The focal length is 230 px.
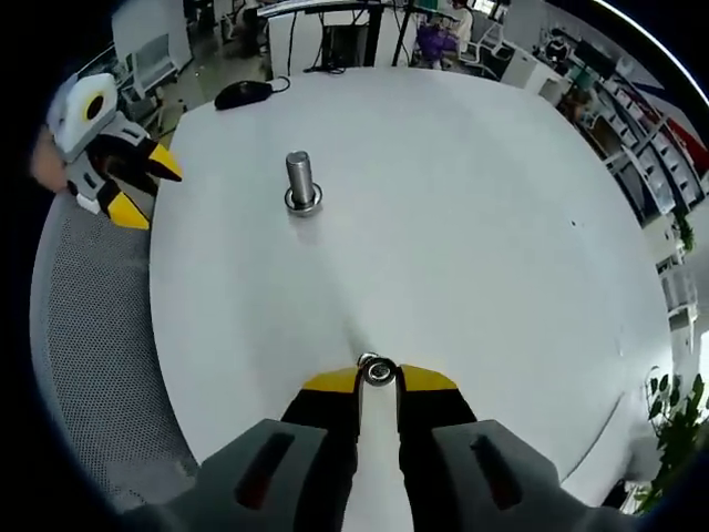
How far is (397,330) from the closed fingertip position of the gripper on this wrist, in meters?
0.067

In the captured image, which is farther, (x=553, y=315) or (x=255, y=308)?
(x=553, y=315)

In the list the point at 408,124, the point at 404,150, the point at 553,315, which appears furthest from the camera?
the point at 408,124

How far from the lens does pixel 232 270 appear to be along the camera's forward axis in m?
0.194

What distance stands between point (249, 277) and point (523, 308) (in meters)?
0.282

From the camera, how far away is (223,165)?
242 mm

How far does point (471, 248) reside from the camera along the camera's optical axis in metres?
0.234

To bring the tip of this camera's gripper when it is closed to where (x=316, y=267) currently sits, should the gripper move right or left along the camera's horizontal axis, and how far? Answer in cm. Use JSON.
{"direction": "left", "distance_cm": 5.7}

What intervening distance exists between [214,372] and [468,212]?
0.312 metres

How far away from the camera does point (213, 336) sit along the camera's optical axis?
16.9cm

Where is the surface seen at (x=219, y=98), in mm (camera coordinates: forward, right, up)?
(281, -272, 307)

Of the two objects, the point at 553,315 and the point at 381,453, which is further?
the point at 553,315

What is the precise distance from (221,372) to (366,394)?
127mm

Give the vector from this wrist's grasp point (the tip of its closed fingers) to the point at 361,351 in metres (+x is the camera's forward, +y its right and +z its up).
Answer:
(0.055, -0.016, -0.016)

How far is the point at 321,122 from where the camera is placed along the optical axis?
288 millimetres

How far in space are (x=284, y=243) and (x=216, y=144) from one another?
0.217 meters

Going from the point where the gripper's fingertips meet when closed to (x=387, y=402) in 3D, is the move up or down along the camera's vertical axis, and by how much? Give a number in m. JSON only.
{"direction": "down", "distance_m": 0.058}

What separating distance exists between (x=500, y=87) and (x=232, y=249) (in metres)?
0.842

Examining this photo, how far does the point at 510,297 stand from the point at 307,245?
0.709 ft

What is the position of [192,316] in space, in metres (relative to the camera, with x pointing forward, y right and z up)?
(0.172, -0.166, -0.048)

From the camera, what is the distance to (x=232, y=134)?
267mm

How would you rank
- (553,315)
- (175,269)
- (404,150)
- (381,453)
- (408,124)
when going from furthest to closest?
(408,124)
(404,150)
(553,315)
(175,269)
(381,453)

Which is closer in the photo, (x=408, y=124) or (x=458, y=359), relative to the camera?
(x=458, y=359)

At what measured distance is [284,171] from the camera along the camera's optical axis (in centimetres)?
24.4

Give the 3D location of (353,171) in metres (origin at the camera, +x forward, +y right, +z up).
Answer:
(0.254, -0.016, 0.108)

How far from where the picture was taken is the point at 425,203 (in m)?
0.248

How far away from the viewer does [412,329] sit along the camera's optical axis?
0.639 feet
